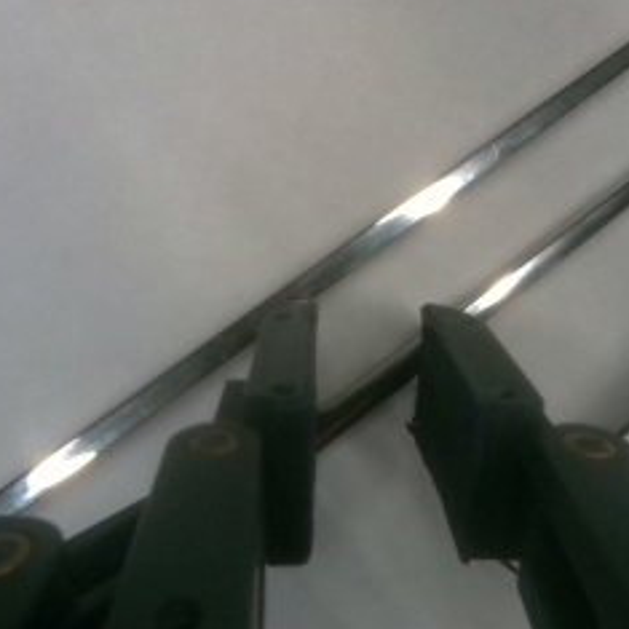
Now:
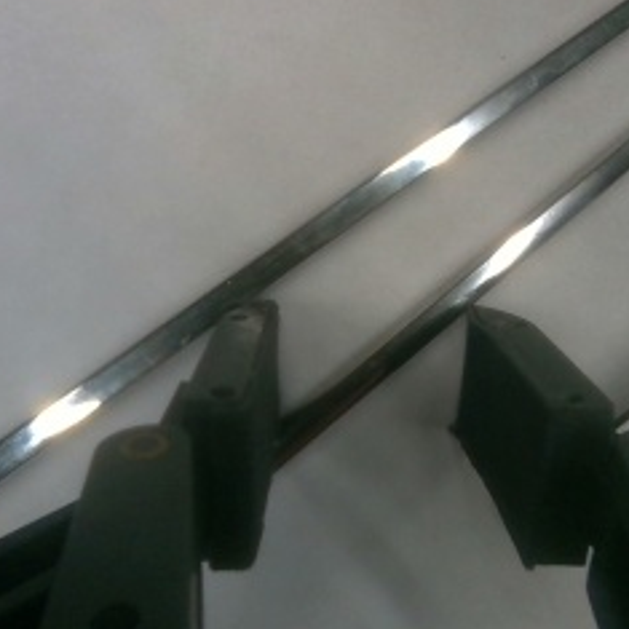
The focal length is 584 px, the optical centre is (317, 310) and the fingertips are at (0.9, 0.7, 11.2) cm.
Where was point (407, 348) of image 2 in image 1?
[395, 379]
